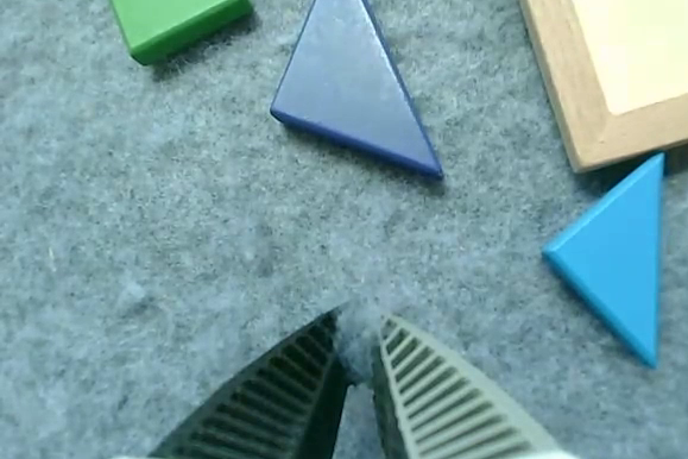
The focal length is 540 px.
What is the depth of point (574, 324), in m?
0.126
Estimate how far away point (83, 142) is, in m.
0.152
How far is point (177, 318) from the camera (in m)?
0.142
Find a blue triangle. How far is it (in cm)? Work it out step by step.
Location: (341, 92)
Opposite edges: (273, 115), (392, 61)
Apparent size = sqrt((392 - 273)^2 + (115 - 61)^2) = 131 px
Real size ≈ 3.2 cm
Depth = focal length * real size / apparent size = 540 * 3.2 / 131 = 13.2 cm
